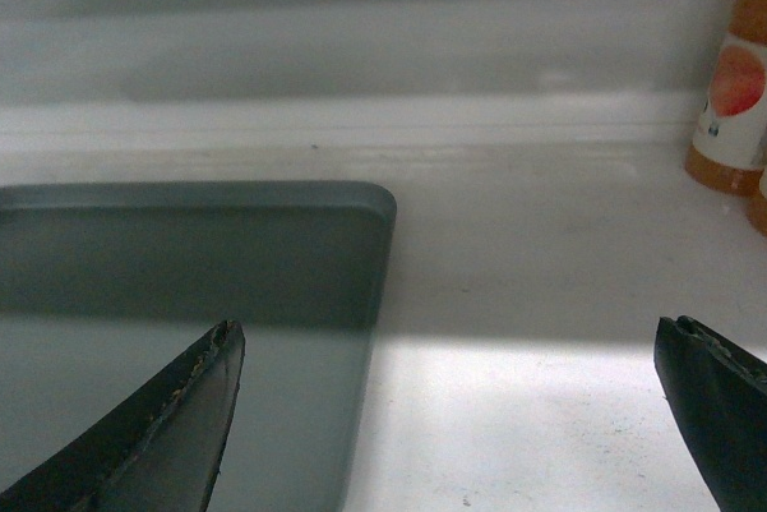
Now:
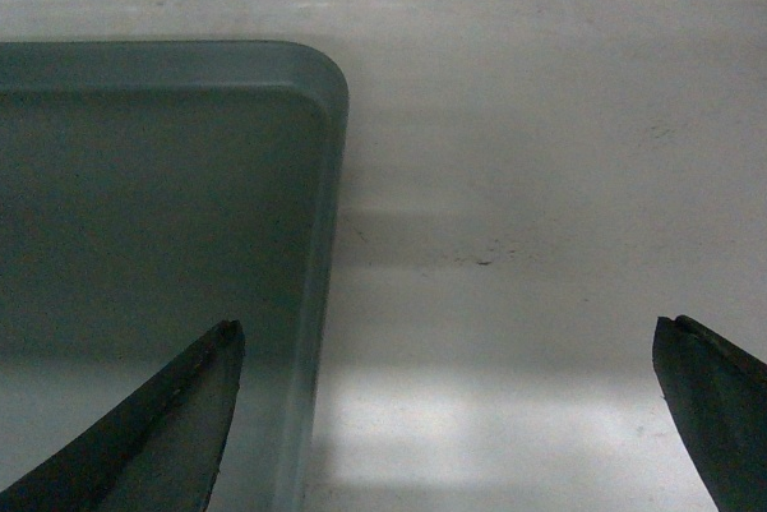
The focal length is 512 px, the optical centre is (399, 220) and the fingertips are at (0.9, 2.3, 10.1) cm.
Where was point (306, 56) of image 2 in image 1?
[374, 190]
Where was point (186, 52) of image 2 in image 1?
[307, 187]
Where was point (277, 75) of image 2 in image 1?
[356, 200]
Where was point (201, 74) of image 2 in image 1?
[310, 198]
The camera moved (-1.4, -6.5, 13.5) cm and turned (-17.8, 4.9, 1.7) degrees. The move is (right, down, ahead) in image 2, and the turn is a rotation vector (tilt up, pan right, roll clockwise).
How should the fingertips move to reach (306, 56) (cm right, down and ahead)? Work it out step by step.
In image 1: (374, 190)
Lens distortion: small
Corrected for the turn = (374, 190) rotated by (17.8, -4.9, -1.7) degrees = (323, 22)
Disparity in y = 22 - 56 = -34 px
Pixels from centre = 22 - 220 = -198 px
Depth = (focal length * move down - pixels from centre * move ahead) / disparity = (512 * (-6.5) - (-198) * 13.5) / (-34) = (-3328 - (-2673)) / (-34) = -655 / (-34) = 19.3 cm
Right of the camera = (x - centre x) * depth / focal length = (306 - 399) * 19.3 / 512 = -3.5 cm
Down from the camera = (y - centre y) * depth / focal length = (56 - 220) * 19.3 / 512 = -6.2 cm
From the fingertips = (right, down, depth) - fingertips = (-3.5, -6.2, 19.3) - (0.9, 2.3, 10.1) = (-4.4, -8.5, 9.2) cm
Would the fingertips close on that exact spot? no
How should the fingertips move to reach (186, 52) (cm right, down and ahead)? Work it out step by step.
In image 1: (307, 187)
Lens distortion: small
Corrected for the turn = (307, 187) rotated by (17.8, -4.9, -1.7) degrees = (249, 20)
Disparity in x = 249 - 186 = 63 px
Pixels from centre = 249 - 399 = -150 px
Depth = (focal length * move right - pixels from centre * move ahead) / disparity = (512 * (-1.4) - (-150) * 13.5) / 63 = (-716.8 - (-2025)) / 63 = 1308.2 / 63 = 20.8 cm
Right of the camera = (x - centre x) * depth / focal length = (186 - 399) * 20.8 / 512 = -8.7 cm
Down from the camera = (y - centre y) * depth / focal length = (52 - 220) * 20.8 / 512 = -6.8 cm
From the fingertips = (right, down, depth) - fingertips = (-8.7, -6.8, 20.8) - (0.9, 2.3, 10.1) = (-9.6, -9.1, 10.7) cm
Would the fingertips close on that exact spot? no
